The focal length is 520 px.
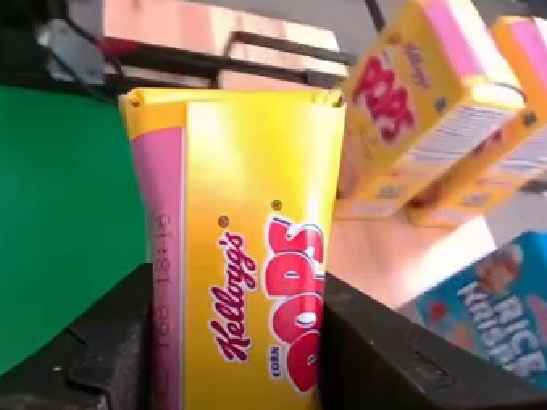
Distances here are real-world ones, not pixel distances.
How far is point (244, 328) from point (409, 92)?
23.3 cm

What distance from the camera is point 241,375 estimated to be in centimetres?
8.3

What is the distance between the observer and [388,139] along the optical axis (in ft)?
0.99

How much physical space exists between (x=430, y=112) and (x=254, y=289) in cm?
21.7

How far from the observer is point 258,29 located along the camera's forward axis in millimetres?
655

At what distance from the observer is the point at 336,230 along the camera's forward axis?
34.4 centimetres

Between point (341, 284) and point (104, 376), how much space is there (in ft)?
0.16

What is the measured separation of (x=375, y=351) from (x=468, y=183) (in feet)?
0.93

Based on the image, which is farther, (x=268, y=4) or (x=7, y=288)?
(x=268, y=4)

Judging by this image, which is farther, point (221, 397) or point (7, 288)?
point (7, 288)

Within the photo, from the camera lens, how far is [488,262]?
241 mm

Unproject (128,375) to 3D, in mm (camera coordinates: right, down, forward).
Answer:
(-20, 23, 70)

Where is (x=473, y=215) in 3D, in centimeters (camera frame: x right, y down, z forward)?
(13.1, 0.7, 37.5)

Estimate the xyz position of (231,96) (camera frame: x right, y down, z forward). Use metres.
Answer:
(-0.007, -0.018, 0.084)

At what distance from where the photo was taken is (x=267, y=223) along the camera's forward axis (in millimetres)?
84

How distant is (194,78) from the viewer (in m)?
0.56

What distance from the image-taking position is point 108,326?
0.07 meters

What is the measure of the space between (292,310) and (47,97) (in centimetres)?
46.5

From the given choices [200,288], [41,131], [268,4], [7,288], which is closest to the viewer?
[200,288]

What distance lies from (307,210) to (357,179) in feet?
0.78

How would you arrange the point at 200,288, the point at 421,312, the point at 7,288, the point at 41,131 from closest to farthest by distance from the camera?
the point at 200,288, the point at 421,312, the point at 7,288, the point at 41,131

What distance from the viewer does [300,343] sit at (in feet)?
0.28
